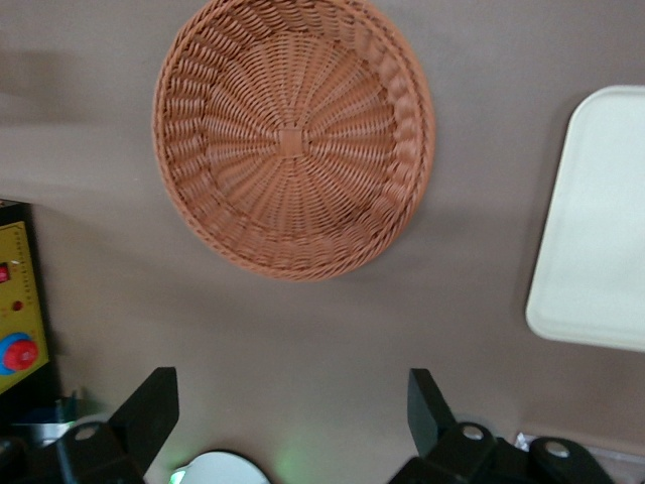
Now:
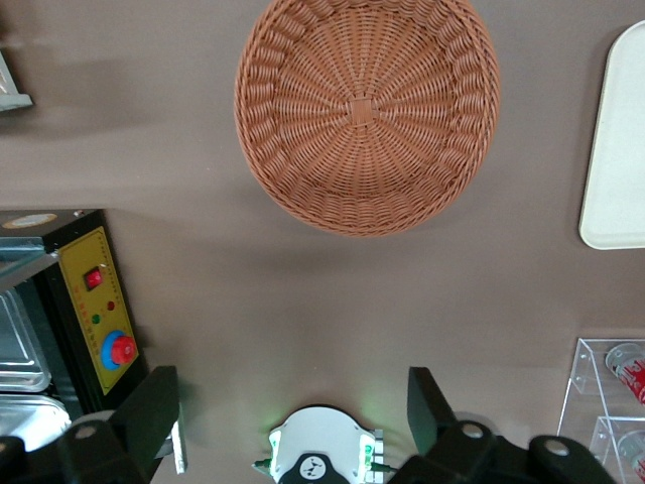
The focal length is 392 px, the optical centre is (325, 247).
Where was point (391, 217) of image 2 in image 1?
[310, 262]
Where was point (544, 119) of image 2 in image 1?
[495, 181]
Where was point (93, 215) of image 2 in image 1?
[14, 208]
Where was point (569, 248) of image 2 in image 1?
[515, 331]
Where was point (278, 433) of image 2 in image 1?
[182, 473]
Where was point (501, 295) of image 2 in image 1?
[434, 369]
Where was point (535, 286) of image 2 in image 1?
[473, 366]
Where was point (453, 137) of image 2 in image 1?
[388, 185]
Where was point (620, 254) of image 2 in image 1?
[572, 347]
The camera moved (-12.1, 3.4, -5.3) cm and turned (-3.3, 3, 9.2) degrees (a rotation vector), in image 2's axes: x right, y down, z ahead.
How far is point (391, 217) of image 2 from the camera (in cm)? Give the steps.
Match in image 1: (310, 262)
Lens distortion: small
Without the rotation = (310, 262) rotated by (3.3, -3, -9.2) degrees = (290, 243)
Shift in x = 290 − 391 = -101 px
Pixels from centre = 290 − 325 = -35 px
Depth = (focal length × move right − pixels from centre × move ahead) ÷ shift = (392 × (-12.1) − (-35) × (-5.3)) ÷ (-101) = (-4743.2 − 185.5) ÷ (-101) = -4928.7 ÷ (-101) = 48.8 cm
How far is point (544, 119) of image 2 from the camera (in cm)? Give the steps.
Match in image 1: (495, 181)
Lens distortion: small
Without the rotation = (495, 181) rotated by (3.3, -3, -9.2) degrees = (459, 135)
Shift in x = 459 − 544 = -85 px
Pixels from centre = 459 − 325 = 134 px
Depth = (focal length × move right − pixels from centre × move ahead) ÷ shift = (392 × (-12.1) − 134 × (-5.3)) ÷ (-85) = (-4743.2 − (-710.2)) ÷ (-85) = -4033 ÷ (-85) = 47.4 cm
